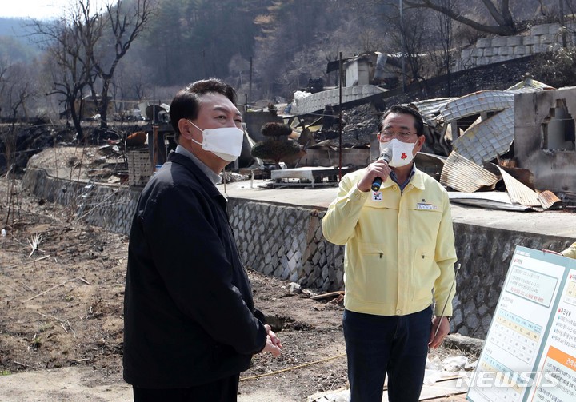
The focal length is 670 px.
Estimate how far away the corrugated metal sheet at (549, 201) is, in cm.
936.7
